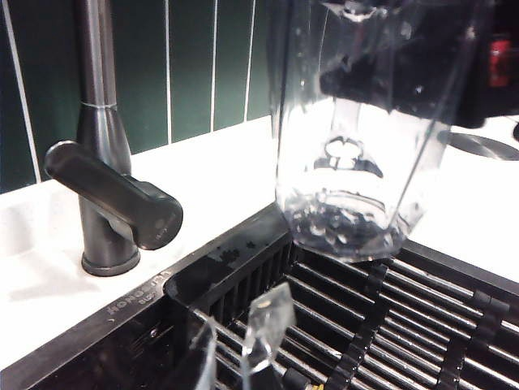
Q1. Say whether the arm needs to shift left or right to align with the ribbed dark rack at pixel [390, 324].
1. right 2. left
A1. 1. right

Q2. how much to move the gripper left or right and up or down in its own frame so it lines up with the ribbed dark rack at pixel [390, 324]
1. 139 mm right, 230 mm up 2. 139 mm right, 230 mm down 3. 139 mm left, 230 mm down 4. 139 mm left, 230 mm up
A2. 2. 139 mm right, 230 mm down

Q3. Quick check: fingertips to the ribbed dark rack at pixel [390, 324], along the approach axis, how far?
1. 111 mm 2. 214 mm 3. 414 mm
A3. 2. 214 mm

